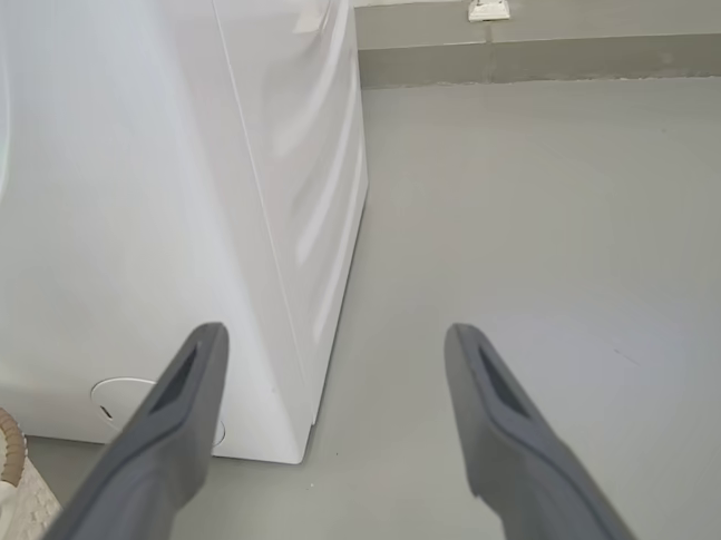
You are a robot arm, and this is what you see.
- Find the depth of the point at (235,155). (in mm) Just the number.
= 259
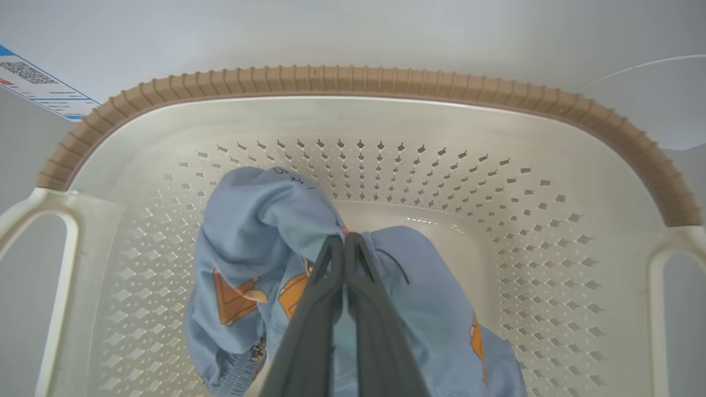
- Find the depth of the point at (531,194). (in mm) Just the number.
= 151
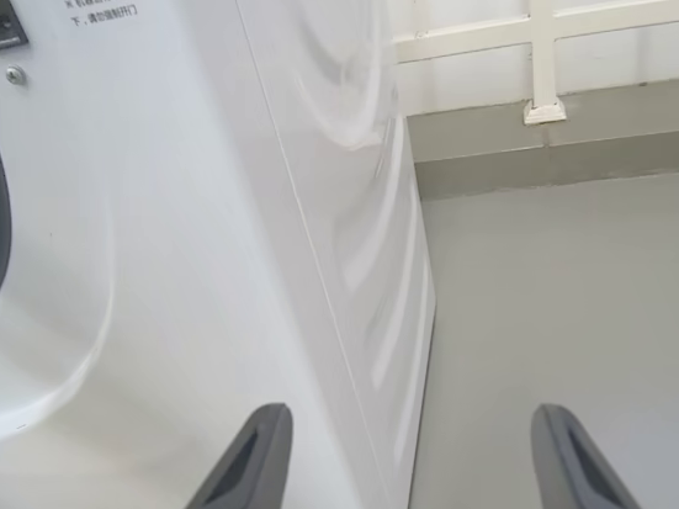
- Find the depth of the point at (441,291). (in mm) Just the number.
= 773
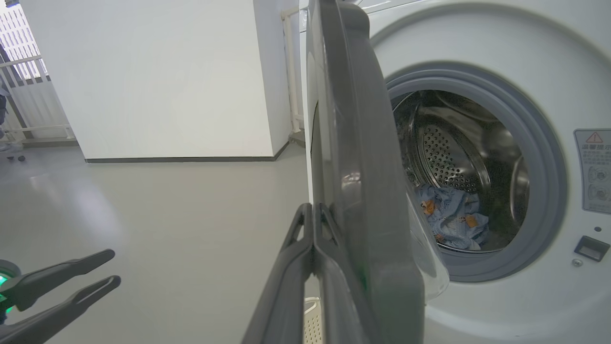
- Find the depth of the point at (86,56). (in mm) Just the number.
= 1477
